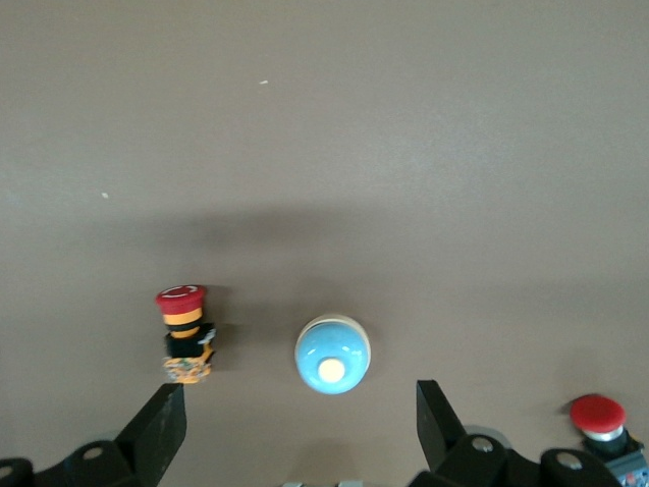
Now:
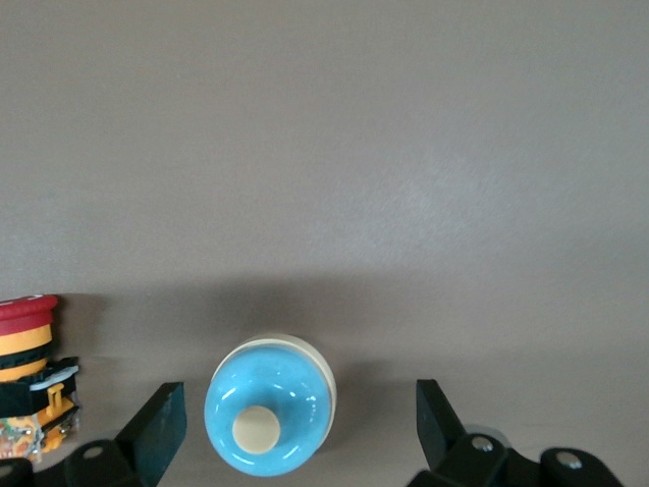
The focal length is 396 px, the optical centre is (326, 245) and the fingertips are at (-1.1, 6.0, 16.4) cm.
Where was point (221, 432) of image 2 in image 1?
[309, 370]
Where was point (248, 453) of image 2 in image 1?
[326, 382]
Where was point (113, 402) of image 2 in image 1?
[234, 349]
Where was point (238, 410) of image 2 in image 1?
[320, 359]
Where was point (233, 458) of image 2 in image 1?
[316, 384]
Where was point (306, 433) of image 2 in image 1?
[356, 372]
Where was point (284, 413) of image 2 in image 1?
[345, 362]
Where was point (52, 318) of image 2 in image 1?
[201, 302]
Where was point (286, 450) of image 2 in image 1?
[346, 380]
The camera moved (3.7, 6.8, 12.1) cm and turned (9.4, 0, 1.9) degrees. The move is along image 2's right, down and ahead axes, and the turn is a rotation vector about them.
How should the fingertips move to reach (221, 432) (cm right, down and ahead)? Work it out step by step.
In image 1: (309, 370)
Lens distortion: small
Corrected for the turn = (309, 370) rotated by (-9.4, 0, -1.9) degrees = (313, 447)
Disparity in x = 313 - 221 = 92 px
Pixels from centre = 313 - 326 = -13 px
Depth = (focal length * move right - pixels from centre * move ahead) / disparity = (396 * 3.7 - (-13) * 12.1) / 92 = (1465.2 - (-157.3)) / 92 = 1622.5 / 92 = 17.6 cm
Right of the camera = (x - centre x) * depth / focal length = (221 - 326) * 17.6 / 396 = -4.7 cm
Down from the camera = (y - centre y) * depth / focal length = (432 - 245) * 17.6 / 396 = 8.3 cm
From the fingertips = (right, down, depth) - fingertips = (-4.7, 8.3, 17.6) - (-1.1, 6.0, 16.4) = (-3.6, 2.3, 1.2) cm
Would the fingertips close on that exact spot? no
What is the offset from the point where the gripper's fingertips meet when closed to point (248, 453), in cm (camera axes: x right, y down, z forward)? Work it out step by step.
In image 1: (326, 382)
Lens distortion: small
Corrected for the turn = (326, 382) rotated by (-9.4, 0, -1.9) degrees = (332, 460)
Disparity in x = 332 - 248 = 84 px
Pixels from centre = 332 - 326 = 6 px
Depth = (focal length * move right - pixels from centre * move ahead) / disparity = (396 * 3.7 - 6 * 12.1) / 84 = (1465.2 - 72.6) / 84 = 1392.6 / 84 = 16.6 cm
Right of the camera = (x - centre x) * depth / focal length = (248 - 326) * 16.6 / 396 = -3.3 cm
Down from the camera = (y - centre y) * depth / focal length = (453 - 245) * 16.6 / 396 = 8.7 cm
From the fingertips = (right, down, depth) - fingertips = (-3.3, 8.7, 16.6) - (-1.1, 6.0, 16.4) = (-2.2, 2.7, 0.2) cm
Would the fingertips close on that exact spot? no
